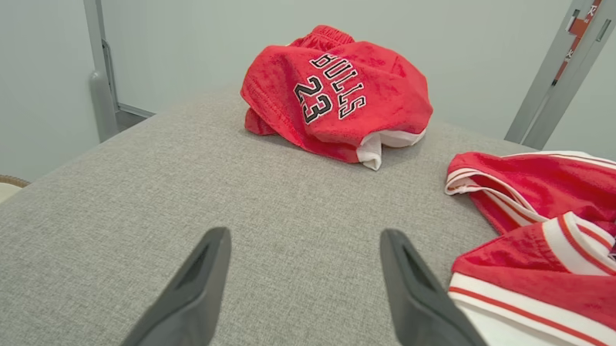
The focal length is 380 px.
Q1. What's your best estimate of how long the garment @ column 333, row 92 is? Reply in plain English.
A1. 0.168 m.

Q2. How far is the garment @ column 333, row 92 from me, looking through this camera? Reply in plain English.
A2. Close to 0.327 m.

